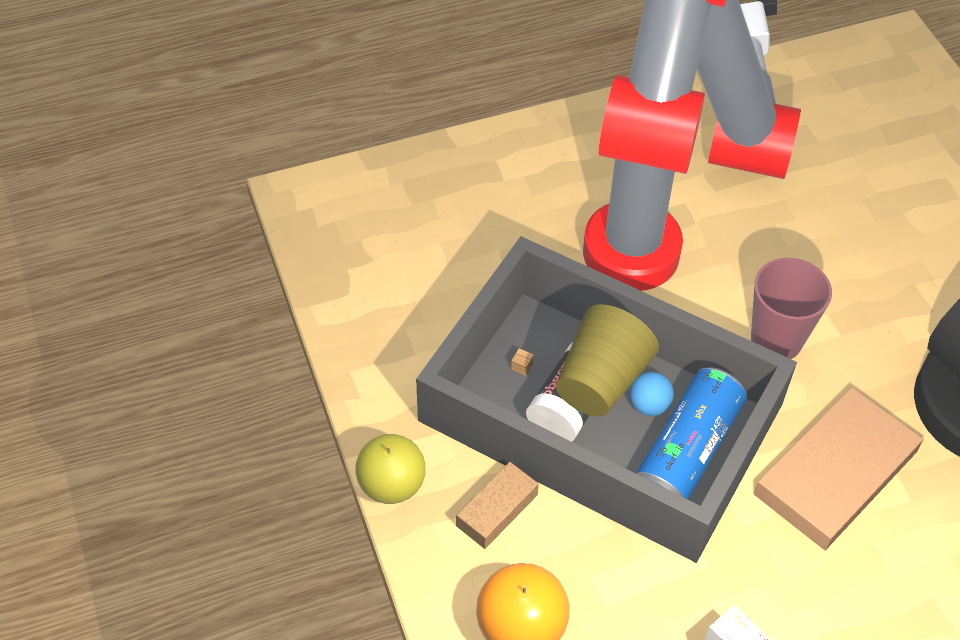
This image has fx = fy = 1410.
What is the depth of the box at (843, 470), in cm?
130.5
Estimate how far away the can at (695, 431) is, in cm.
128.6
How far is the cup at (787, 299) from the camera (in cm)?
141.0
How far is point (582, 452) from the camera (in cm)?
127.1
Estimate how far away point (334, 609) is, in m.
2.240
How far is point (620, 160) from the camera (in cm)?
135.9
